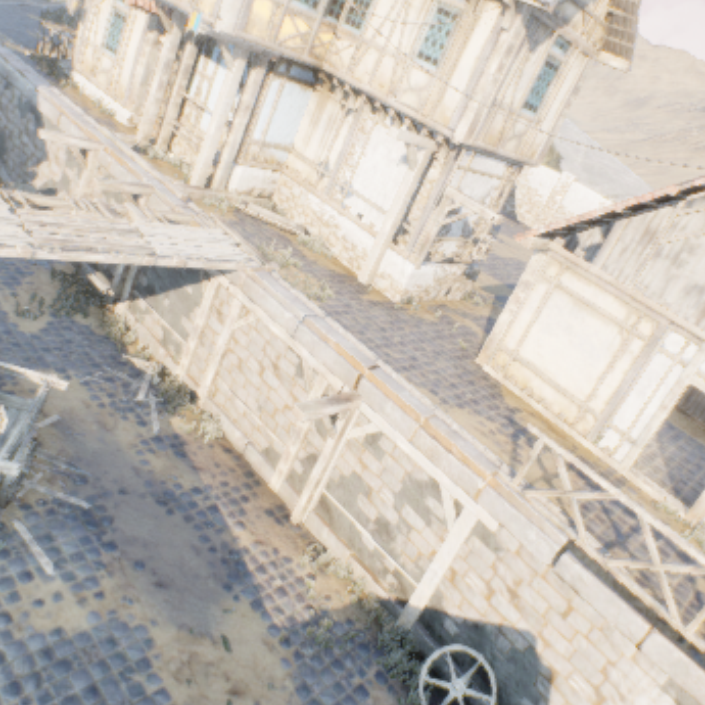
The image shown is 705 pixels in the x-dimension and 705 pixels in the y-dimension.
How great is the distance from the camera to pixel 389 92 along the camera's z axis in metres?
14.5

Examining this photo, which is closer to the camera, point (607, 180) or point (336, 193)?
point (336, 193)

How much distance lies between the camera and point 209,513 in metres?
12.2

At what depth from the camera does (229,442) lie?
1412cm

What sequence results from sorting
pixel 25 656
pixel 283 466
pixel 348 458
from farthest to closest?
pixel 283 466
pixel 348 458
pixel 25 656

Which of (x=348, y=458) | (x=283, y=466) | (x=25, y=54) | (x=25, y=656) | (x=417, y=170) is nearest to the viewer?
(x=25, y=656)

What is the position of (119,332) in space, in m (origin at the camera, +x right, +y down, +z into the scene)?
(-5.38, -0.55, 15.54)

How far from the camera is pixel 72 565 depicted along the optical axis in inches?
405

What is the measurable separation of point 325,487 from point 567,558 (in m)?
4.74

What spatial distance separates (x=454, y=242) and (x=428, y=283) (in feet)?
4.37

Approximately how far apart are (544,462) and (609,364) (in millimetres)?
2415

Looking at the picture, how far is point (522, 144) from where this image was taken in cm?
1531

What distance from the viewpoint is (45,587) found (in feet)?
32.2

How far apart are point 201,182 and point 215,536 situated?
28.4ft

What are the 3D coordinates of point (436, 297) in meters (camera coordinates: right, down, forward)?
(2.20, -1.48, 16.70)

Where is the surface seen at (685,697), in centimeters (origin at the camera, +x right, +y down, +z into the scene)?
(437, 446, 877)

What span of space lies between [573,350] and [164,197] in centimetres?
967

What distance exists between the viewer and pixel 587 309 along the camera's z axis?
12.6m

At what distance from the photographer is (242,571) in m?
11.4

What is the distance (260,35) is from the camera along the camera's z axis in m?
14.0

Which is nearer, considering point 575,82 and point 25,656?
point 25,656

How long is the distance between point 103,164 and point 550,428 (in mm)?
12429
